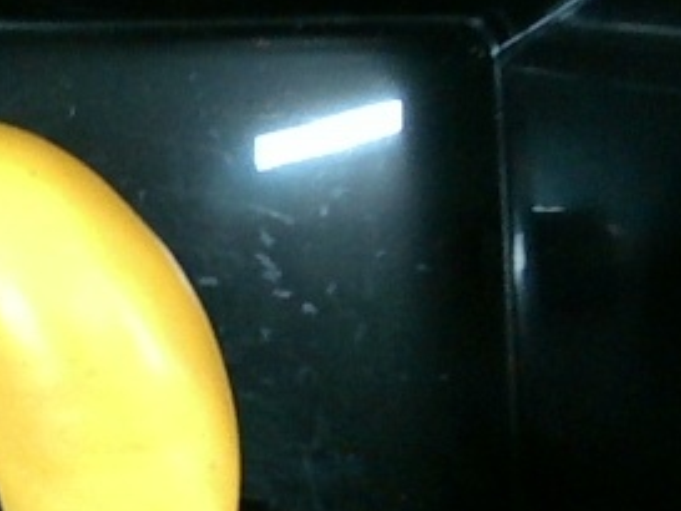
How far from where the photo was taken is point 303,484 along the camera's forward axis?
21.7 centimetres

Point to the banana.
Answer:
(71, 367)

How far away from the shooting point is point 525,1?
0.211 meters

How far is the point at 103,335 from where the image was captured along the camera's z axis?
0.136m

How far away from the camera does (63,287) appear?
0.136 m

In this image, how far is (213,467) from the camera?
0.141 meters

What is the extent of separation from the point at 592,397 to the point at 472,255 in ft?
0.141

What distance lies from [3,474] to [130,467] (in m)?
0.020

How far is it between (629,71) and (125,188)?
0.104 meters

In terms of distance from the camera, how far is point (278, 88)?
0.711 ft

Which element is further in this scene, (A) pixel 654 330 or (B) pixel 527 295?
(B) pixel 527 295

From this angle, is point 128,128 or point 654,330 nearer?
point 654,330

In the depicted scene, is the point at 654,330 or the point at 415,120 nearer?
the point at 654,330

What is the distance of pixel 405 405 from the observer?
22.3 centimetres

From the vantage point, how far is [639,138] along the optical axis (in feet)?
0.588

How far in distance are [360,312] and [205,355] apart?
8.1 cm

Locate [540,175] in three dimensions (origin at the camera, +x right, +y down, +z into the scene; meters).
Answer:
(0.042, -0.017, 0.215)

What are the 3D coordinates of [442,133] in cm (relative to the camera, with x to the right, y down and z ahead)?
(2.3, -2.8, 22.5)
